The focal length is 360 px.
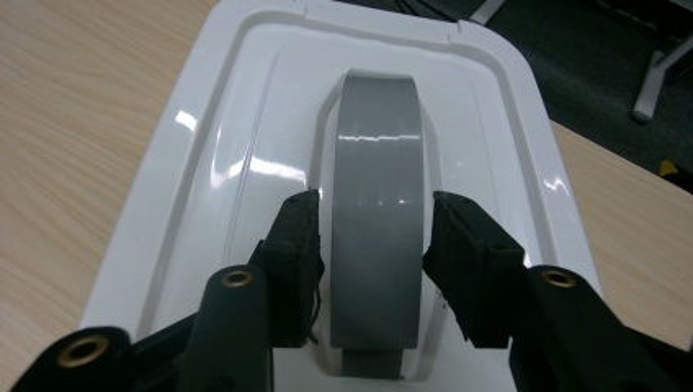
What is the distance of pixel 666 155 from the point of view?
50.57 inches

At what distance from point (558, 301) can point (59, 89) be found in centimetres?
38.1

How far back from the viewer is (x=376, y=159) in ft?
0.362

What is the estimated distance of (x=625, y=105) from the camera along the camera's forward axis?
1.394 m

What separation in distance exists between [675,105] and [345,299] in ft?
6.382

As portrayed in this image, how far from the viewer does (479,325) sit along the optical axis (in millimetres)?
77

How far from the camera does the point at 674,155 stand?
1.291 metres

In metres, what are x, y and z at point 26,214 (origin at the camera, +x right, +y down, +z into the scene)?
(-0.221, 0.013, 0.244)

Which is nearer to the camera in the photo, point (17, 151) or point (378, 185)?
point (378, 185)

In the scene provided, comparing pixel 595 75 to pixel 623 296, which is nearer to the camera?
pixel 623 296

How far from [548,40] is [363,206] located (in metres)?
1.810

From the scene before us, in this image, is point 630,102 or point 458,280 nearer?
point 458,280

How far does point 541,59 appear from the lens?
4.777 ft

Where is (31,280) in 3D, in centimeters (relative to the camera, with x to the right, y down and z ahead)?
(-20.0, 5.4, 22.5)

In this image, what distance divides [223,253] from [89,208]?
0.148 m

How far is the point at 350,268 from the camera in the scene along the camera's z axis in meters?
0.101

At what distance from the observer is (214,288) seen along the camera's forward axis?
0.066 m

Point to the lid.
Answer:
(237,139)

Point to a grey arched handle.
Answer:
[378, 147]
